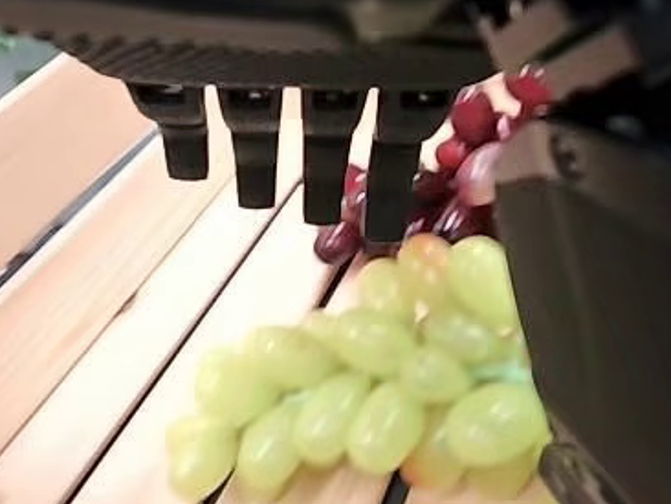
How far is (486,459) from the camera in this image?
0.478ft

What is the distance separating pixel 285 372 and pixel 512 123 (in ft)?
0.447

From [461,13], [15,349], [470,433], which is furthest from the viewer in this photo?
[15,349]

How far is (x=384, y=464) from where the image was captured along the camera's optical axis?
0.152 meters

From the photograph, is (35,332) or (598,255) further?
(35,332)

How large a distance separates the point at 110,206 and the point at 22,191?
4.1 cm

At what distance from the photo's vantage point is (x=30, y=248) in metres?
0.230

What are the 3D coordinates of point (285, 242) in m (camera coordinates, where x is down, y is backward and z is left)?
(-0.004, -0.243, 0.023)

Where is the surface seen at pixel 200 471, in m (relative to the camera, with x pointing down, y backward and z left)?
(0.066, -0.164, 0.041)

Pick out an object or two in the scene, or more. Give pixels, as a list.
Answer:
- green grapes [365,382]

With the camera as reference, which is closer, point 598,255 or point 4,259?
point 598,255

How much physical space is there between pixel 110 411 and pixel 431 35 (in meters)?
0.188

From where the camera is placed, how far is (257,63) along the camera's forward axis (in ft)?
0.238

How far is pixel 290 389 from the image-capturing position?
0.176m

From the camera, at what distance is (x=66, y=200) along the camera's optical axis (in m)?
0.245

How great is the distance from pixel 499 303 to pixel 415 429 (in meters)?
0.044

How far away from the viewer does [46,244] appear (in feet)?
0.770

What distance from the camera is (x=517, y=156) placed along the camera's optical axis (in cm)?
6.7
